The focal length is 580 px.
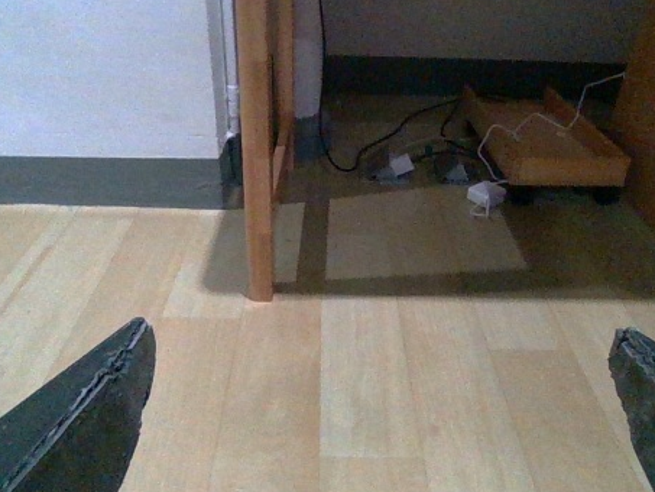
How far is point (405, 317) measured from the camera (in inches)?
35.29

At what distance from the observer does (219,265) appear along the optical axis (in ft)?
3.285

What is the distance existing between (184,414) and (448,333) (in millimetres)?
394

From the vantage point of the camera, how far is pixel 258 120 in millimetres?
741

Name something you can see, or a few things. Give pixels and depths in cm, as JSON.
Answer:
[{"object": "floor", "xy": [346, 449], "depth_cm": 69.1}]

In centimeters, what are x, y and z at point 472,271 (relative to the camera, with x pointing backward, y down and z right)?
(-100.3, 4.3, 25.1)

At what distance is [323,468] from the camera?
0.670 meters

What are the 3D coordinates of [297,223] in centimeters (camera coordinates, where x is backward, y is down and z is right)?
(-111.4, -4.4, -5.8)

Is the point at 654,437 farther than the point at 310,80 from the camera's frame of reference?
No

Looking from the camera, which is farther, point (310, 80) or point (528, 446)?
point (310, 80)

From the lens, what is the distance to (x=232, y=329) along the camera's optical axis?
86.7 centimetres

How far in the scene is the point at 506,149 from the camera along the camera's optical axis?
3.979 feet

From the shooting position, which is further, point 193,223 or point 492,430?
point 193,223

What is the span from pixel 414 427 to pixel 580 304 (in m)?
0.396

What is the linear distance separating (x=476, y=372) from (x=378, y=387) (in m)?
0.141

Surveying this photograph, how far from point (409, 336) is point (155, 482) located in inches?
15.69

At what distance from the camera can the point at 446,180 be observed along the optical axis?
4.257 feet

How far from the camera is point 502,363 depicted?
81.9cm
